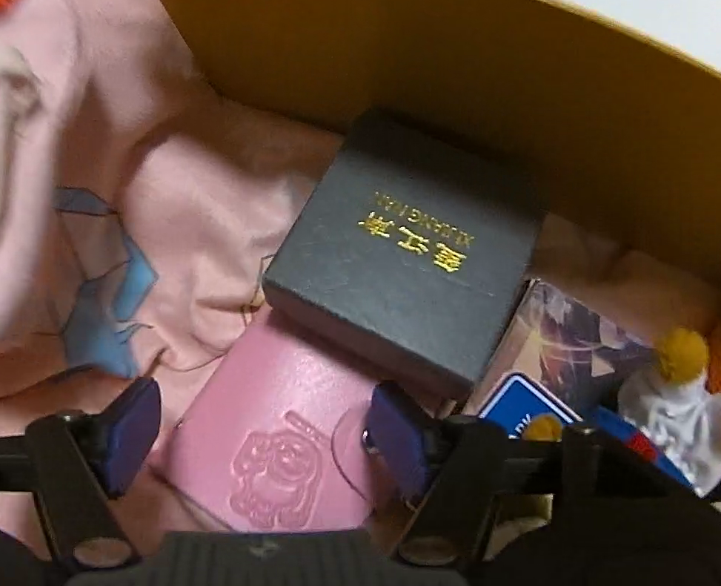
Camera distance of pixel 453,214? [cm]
about 17.1 centimetres
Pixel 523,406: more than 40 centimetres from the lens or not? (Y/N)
N
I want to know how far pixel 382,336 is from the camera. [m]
about 0.162 metres
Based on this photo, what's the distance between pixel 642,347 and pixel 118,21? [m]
about 0.218 metres
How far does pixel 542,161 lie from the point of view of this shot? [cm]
about 17.8 centimetres
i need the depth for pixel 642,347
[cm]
about 17.5 centimetres
